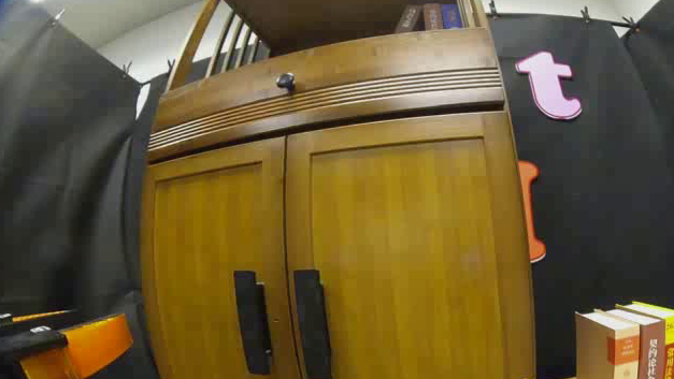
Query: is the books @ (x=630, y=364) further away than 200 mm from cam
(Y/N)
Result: Y.
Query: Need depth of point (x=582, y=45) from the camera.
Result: 977 mm.
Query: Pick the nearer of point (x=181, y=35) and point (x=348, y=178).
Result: Point (x=348, y=178).
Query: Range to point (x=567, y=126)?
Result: 925 mm.
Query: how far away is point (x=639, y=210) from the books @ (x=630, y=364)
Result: 727 mm.
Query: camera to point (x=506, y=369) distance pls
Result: 311 mm.
